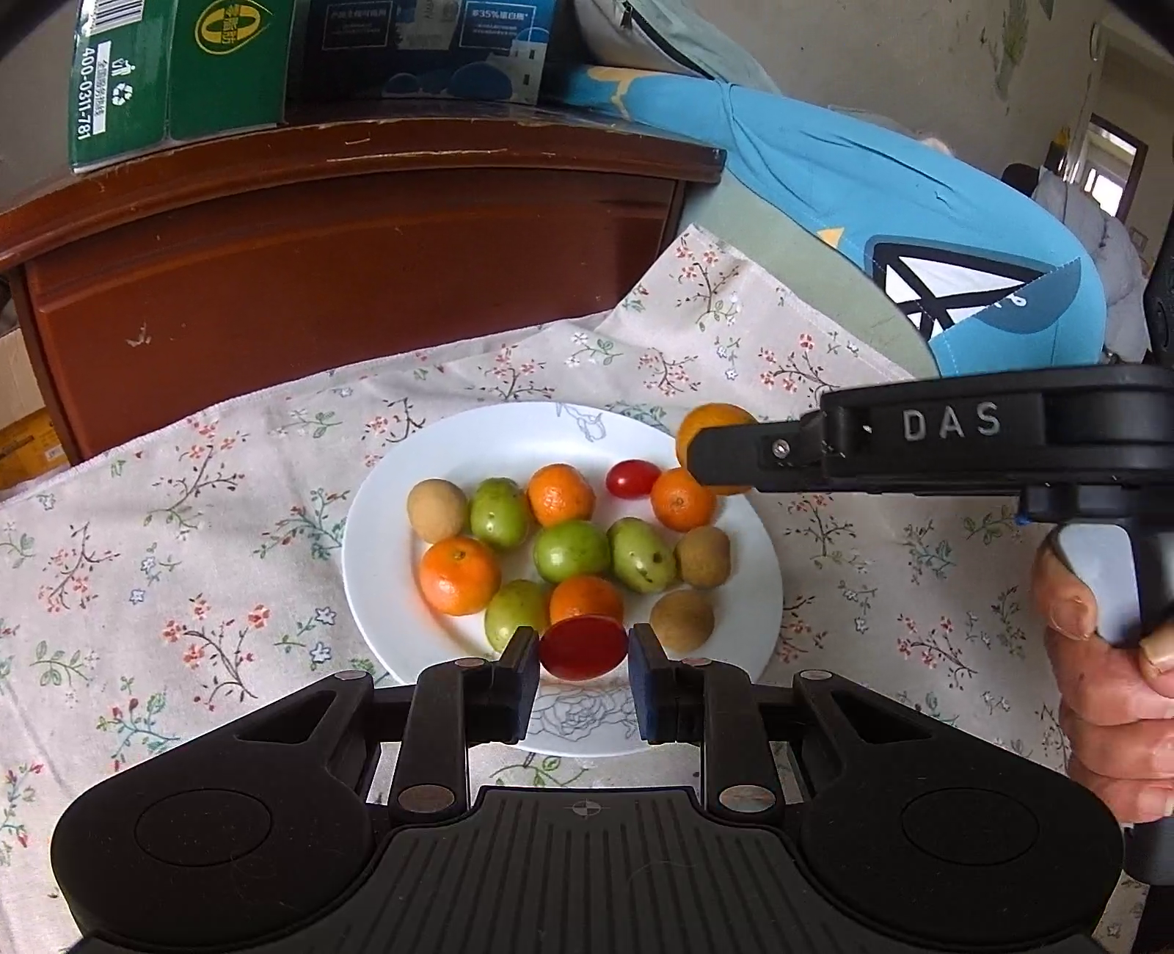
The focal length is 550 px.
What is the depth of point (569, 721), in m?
0.189
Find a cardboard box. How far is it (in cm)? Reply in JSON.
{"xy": [425, 51], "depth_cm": 35.3}
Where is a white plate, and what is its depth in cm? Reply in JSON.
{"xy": [580, 720], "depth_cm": 19.0}
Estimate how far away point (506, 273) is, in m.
0.337
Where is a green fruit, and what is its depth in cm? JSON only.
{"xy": [572, 548], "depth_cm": 22.7}
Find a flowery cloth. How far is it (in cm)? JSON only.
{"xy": [173, 577], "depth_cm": 20.0}
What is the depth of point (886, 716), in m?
0.078
